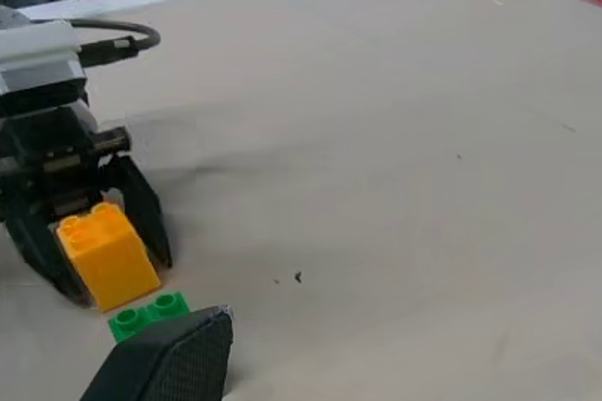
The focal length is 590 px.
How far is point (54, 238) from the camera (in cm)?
29.7
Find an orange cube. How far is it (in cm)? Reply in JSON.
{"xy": [104, 247], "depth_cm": 26.8}
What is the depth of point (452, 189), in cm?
36.1
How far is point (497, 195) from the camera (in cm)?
35.5
